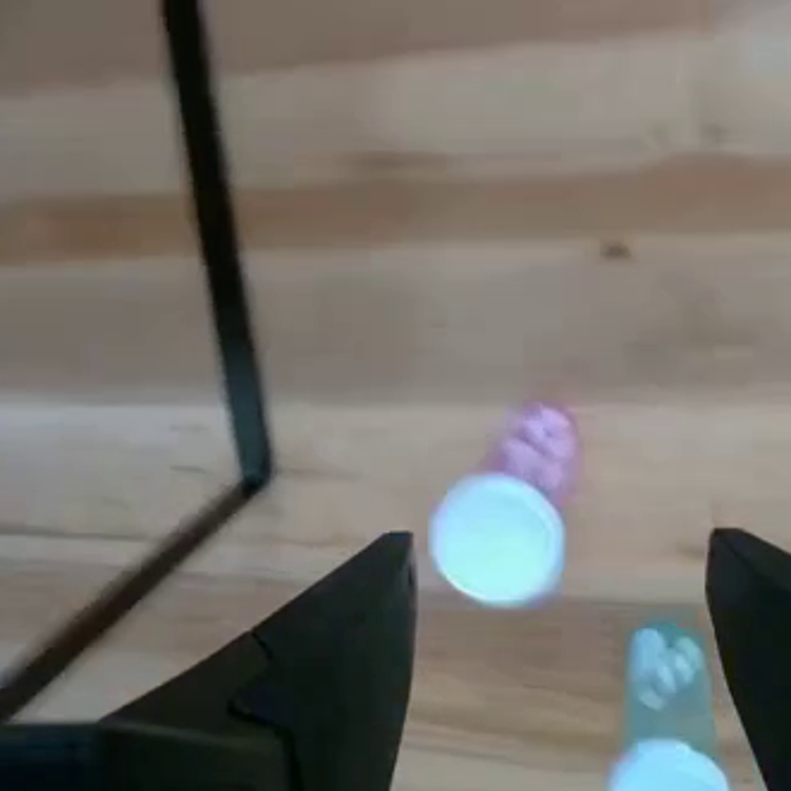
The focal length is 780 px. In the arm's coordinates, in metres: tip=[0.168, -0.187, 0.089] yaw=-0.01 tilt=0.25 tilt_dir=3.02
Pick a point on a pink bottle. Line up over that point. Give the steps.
Pink bottle: at (510, 510)
Going straight down, the gripper lands at: (640, 378)
Gap right in the image: about -0.019 m
Gap up in the image: about -0.011 m
Image right, in the arm's axes = (cos(yaw), sin(yaw)) = (cos(-0.01), sin(-0.01)) = (1.000, -0.010)
Image up, in the arm's axes = (-sin(yaw), cos(yaw)) = (0.010, 1.000)
Move = gap right * image right + gap up * image up = -0.019 * (1.000, -0.010) + (-0.011) * (0.010, 1.000) = (-0.019, -0.011) m
Goal = tip + move = (0.168, -0.187) + (-0.019, -0.011) = (0.149, -0.198) m
Length of the move = sqrt((-0.019)^2 + (-0.011)^2) = 0.022 m
Lined up to begin with (within 0.02 m)? 0.022 >= 0.02, so no
